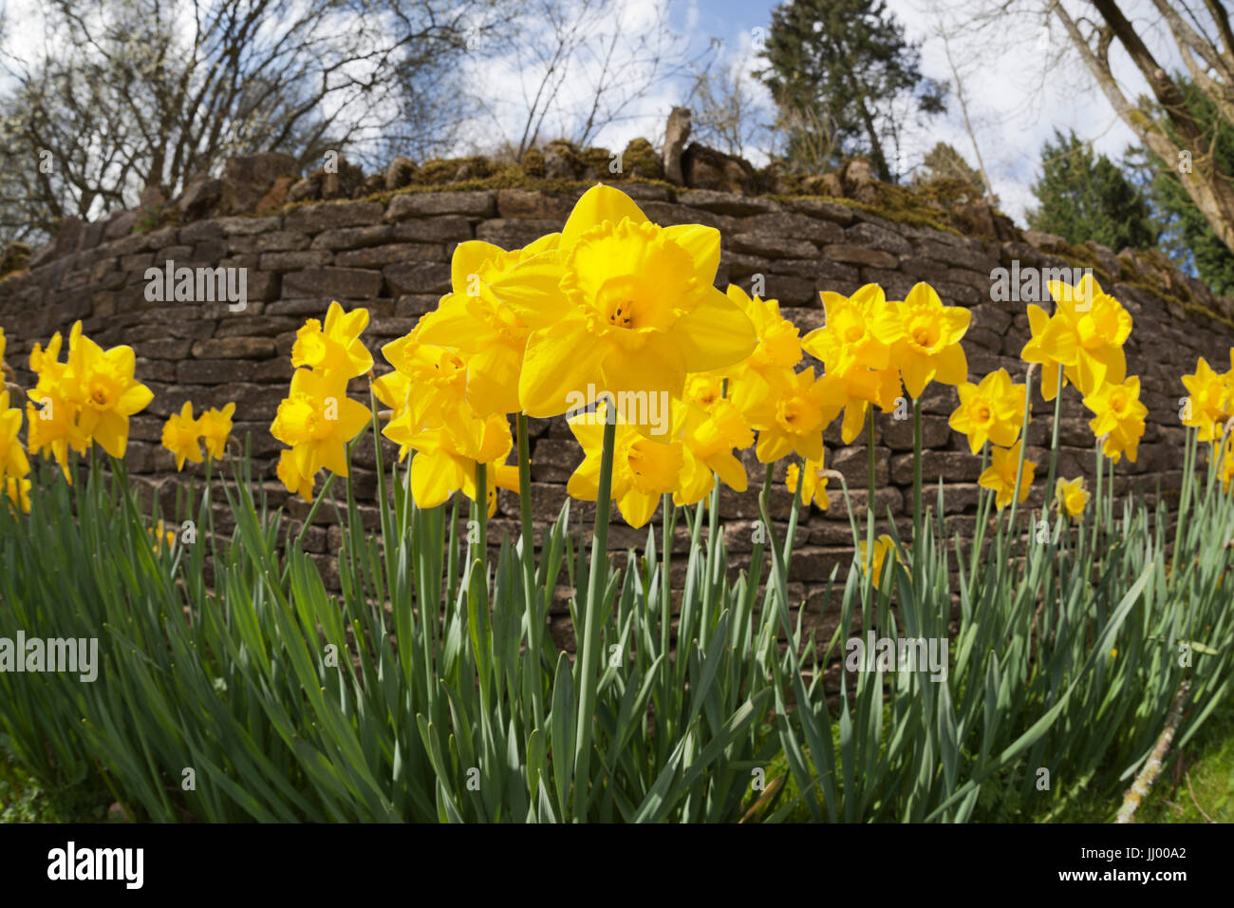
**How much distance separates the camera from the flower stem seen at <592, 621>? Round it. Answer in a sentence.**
The flower stem seen at <592, 621> sits about 0.42 m away.

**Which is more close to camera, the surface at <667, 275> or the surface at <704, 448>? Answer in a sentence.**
The surface at <667, 275> is nearer.

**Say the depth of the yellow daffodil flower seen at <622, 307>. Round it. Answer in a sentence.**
It's 0.38 m away.

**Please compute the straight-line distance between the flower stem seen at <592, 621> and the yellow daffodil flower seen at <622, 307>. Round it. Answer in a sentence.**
It comes to 0.16 m.

